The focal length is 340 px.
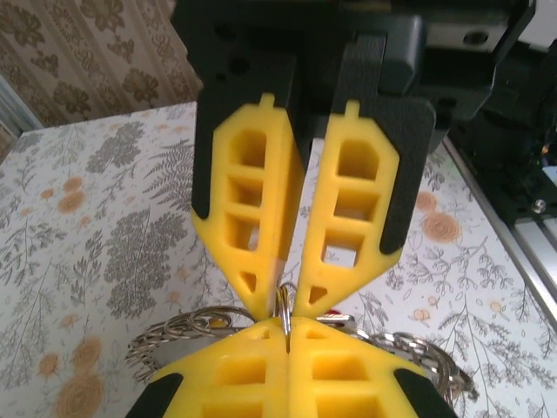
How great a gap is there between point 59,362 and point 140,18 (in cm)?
51.9

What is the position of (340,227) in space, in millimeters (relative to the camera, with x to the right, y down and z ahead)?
(16, 5, 89)

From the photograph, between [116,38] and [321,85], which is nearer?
[321,85]

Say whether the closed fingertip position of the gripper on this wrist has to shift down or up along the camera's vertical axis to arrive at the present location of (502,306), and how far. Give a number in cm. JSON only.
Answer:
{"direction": "down", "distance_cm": 5.5}

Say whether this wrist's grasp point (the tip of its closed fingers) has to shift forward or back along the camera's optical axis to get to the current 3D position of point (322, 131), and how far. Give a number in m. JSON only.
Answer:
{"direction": "forward", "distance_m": 0.046}

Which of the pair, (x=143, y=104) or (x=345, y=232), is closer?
(x=345, y=232)

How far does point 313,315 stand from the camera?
0.095 metres

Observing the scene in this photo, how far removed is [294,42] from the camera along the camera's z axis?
0.094 m

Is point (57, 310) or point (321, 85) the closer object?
point (321, 85)

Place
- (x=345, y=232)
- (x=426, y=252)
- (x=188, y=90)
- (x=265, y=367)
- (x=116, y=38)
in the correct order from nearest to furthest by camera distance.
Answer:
(x=265, y=367) < (x=345, y=232) < (x=426, y=252) < (x=116, y=38) < (x=188, y=90)

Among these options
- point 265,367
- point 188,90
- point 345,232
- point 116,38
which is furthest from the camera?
point 188,90

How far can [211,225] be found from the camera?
0.098 m

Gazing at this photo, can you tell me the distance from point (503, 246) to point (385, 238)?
330 millimetres

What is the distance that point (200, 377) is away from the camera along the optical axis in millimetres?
63

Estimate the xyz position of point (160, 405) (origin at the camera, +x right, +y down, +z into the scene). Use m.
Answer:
(-0.020, 0.032, 0.055)

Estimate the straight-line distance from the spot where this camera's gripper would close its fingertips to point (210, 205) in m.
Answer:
0.042

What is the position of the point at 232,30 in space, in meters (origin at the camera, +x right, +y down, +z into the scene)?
(-0.014, -0.051, 0.097)

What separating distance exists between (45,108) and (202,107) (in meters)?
0.748

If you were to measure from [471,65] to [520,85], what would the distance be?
274mm

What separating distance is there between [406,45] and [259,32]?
0.130 ft

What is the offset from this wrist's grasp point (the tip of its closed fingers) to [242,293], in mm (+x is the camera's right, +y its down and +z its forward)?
(-13, -10, 5)

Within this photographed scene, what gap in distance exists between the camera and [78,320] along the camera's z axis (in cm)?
36.5

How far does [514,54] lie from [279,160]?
0.333m

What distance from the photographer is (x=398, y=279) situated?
342 millimetres

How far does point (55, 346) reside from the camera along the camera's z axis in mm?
350

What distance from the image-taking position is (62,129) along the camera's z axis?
2.054 ft

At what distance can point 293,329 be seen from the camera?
8.1 centimetres
